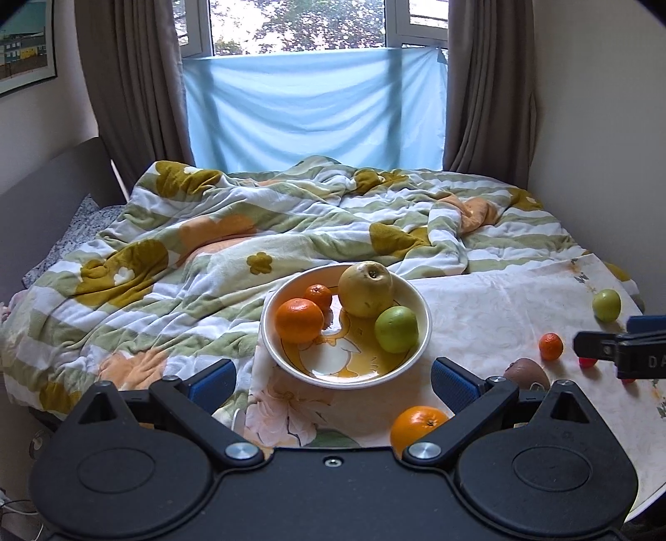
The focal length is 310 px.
camera-to-point (396, 182) distance:
1.119 meters
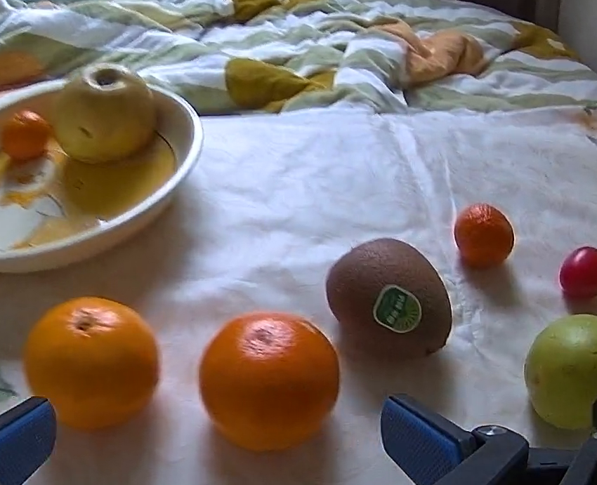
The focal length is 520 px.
camera-to-point (293, 14) distance:
1.054 meters
